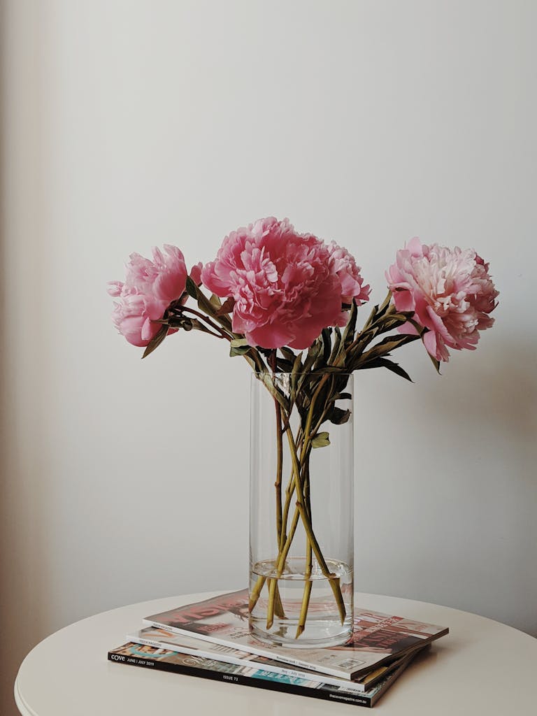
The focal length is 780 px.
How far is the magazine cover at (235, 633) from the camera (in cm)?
88.2
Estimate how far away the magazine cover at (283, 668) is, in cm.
82.6
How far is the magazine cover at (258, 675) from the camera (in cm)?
79.7
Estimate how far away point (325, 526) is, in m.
0.87
